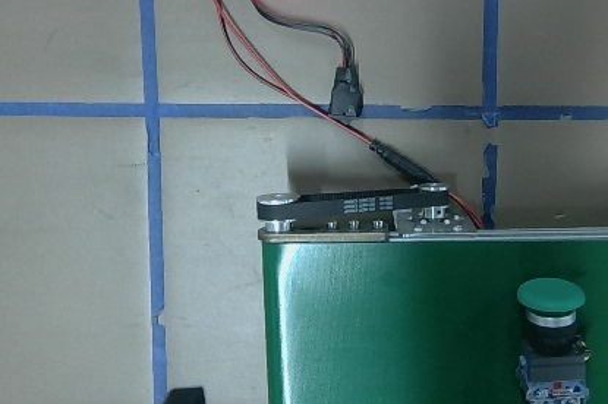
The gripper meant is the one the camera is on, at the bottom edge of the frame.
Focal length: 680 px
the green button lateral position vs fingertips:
right 10 centimeters
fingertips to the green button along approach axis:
24 centimeters
